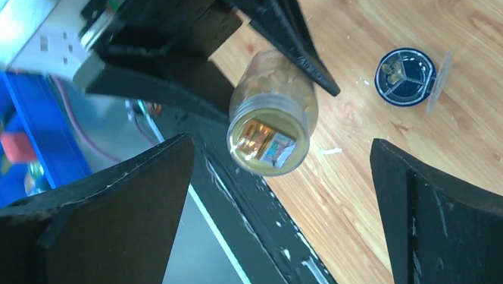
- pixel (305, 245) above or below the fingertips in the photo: Below.
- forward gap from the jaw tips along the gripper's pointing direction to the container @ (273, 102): 0.017 meters.
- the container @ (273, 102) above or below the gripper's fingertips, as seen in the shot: Above.
